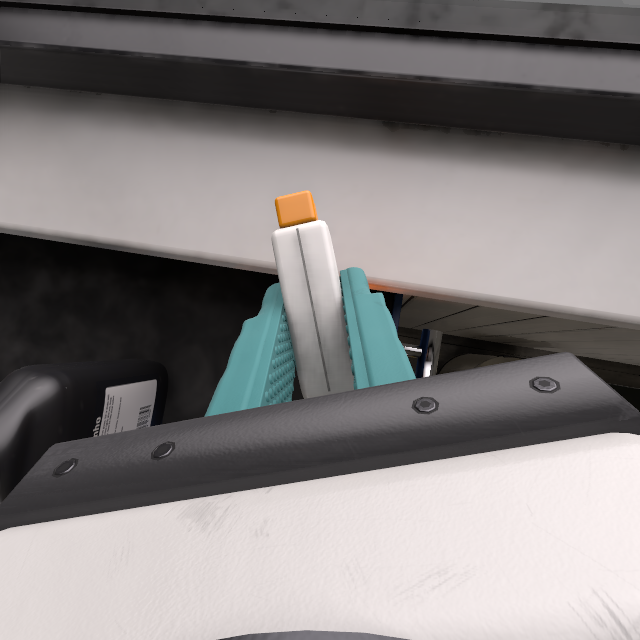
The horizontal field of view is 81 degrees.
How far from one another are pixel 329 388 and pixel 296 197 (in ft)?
0.26

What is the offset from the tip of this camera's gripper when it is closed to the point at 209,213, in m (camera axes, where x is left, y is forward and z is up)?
(0.088, 0.115, 0.074)

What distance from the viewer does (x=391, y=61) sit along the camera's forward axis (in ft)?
0.79

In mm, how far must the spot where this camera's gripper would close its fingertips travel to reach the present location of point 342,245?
112

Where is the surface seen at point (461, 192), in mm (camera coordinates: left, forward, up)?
(-105, 279, 95)

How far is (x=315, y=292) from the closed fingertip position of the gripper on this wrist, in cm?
3.5

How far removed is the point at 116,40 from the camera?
263 millimetres

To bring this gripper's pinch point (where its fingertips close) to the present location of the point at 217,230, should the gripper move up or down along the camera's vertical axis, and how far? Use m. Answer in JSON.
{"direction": "up", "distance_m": 0.060}

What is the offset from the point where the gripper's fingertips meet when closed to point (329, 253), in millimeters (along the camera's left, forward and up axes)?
(-4, -35, 16)

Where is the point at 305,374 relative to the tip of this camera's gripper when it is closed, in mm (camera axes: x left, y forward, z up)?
(5, -35, -33)

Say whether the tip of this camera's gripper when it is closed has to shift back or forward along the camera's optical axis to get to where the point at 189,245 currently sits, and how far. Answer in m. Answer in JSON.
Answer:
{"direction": "forward", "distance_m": 0.115}

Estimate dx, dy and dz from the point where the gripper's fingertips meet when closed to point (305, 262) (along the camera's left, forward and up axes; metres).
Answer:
(0.005, -0.034, 0.012)

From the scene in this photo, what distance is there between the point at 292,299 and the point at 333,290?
0.02 metres

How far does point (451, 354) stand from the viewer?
1.32 metres

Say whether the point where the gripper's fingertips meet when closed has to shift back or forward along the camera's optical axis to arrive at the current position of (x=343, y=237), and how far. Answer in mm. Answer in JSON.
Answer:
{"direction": "forward", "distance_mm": 101}

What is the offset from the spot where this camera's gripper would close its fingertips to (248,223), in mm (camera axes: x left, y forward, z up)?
(56, 110, 65)

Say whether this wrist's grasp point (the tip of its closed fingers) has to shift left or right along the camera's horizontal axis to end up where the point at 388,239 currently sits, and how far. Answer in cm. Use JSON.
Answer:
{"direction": "right", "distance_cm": 5.2}

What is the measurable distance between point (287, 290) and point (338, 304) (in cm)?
2.1

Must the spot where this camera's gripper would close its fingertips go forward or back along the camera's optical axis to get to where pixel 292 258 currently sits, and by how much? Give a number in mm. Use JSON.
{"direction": "back", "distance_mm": 34}

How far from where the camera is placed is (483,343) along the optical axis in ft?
4.31
